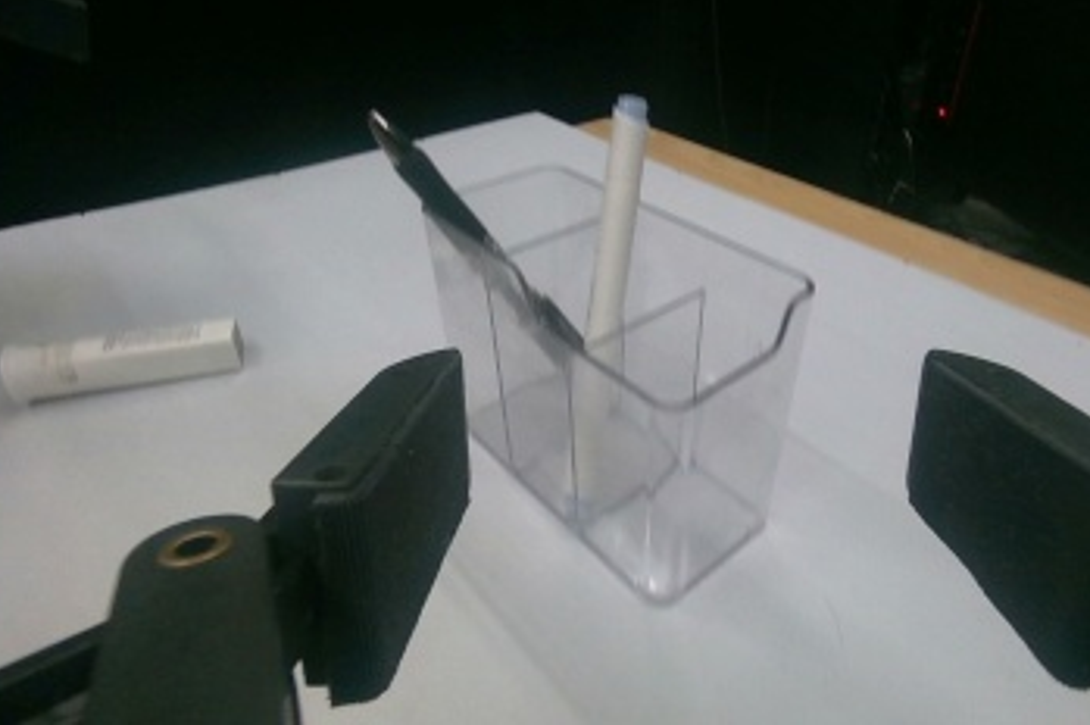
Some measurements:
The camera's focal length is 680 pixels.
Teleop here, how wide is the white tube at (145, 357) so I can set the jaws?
~2.4 centimeters

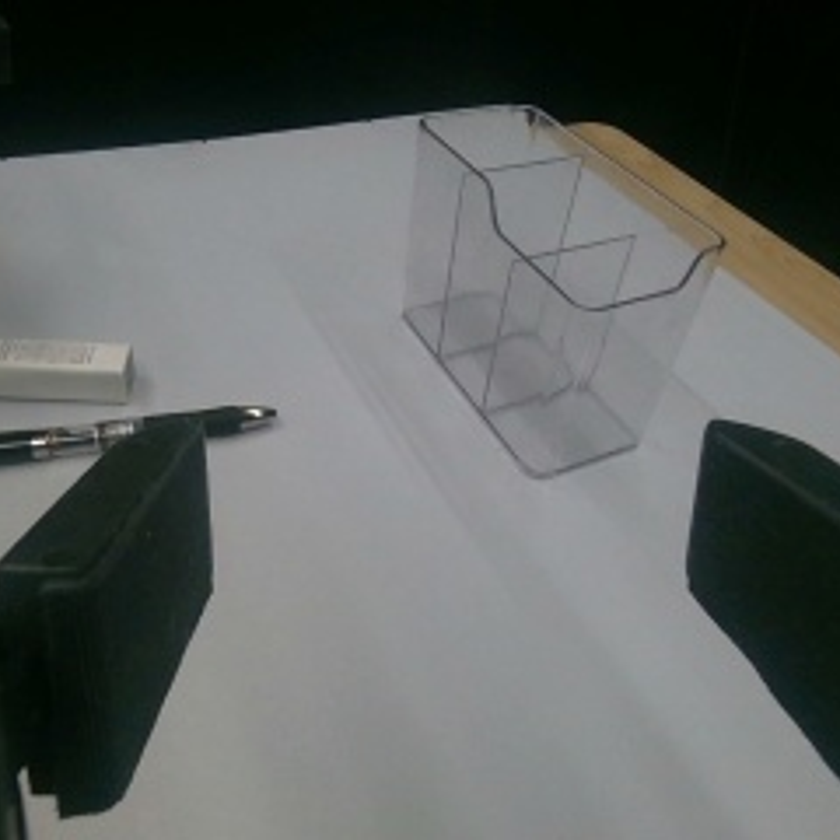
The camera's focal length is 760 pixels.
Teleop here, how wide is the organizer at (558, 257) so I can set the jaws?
~13.1 centimeters

